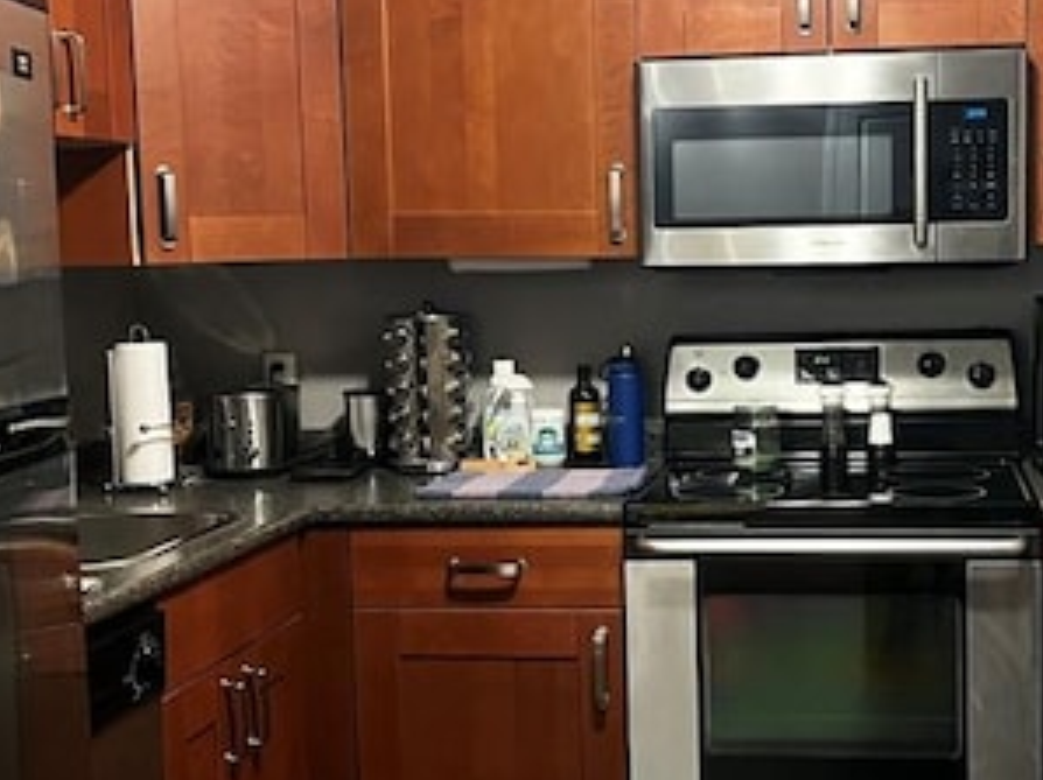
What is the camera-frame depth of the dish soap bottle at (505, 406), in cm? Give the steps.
Edge pixels: (508, 358), (508, 466)
Physical span across the view ≈ 22.8 cm
Span in pixels = 466 − 358 = 108 px
Focal length ≈ 1630 px
Depth = focal length × physical span ÷ span in pixels = 1630 × 22.8 ÷ 108 = 344.1 cm
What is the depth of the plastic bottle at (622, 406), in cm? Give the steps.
Edge pixels: (624, 344), (628, 468)
Physical span across the view ≈ 25.8 cm
Span in pixels = √((628 − 624)² + (468 − 344)²) = 124 px
Depth = focal length × physical span ÷ span in pixels = 1630 × 25.8 ÷ 124 = 339.1 cm
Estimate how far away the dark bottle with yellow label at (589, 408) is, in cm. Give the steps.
Edge pixels: (586, 364), (586, 466)
Physical span across the view ≈ 21.4 cm
Span in pixels = 466 − 364 = 102 px
Depth = focal length × physical span ÷ span in pixels = 1630 × 21.4 ÷ 102 = 342.0 cm
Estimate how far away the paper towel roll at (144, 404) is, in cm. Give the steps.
Edge pixels: (137, 336), (143, 490)
Physical span across the view ≈ 29.4 cm
Span in pixels = √((143 − 137)² + (490 − 336)²) = 154 px
Depth = focal length × physical span ÷ span in pixels = 1630 × 29.4 ÷ 154 = 311.2 cm
